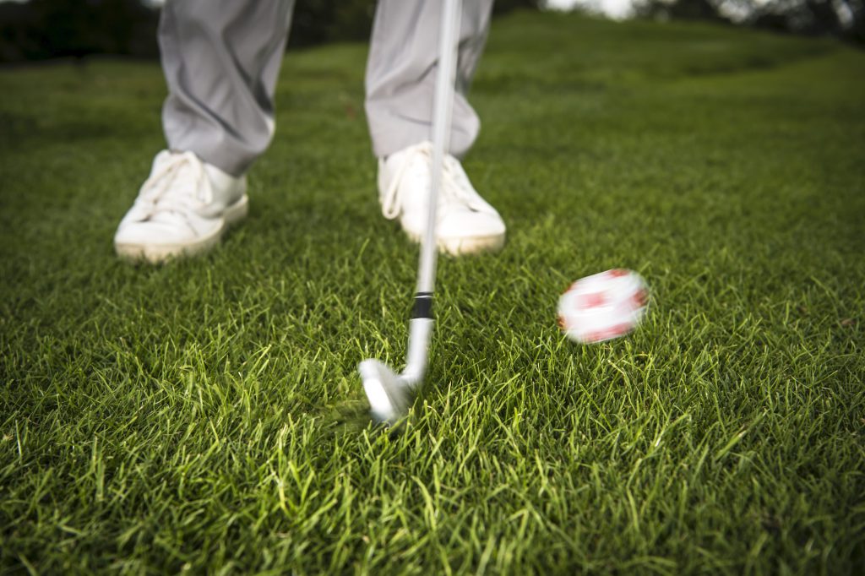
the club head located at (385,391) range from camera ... 611 mm
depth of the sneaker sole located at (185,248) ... 958 mm
